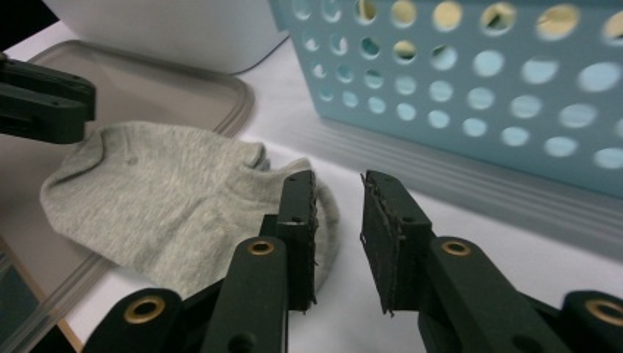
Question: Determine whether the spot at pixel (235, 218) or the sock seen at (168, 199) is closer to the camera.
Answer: the spot at pixel (235, 218)

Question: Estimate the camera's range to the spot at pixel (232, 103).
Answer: approx. 221 millimeters

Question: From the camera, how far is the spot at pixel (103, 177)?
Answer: approx. 183 millimeters

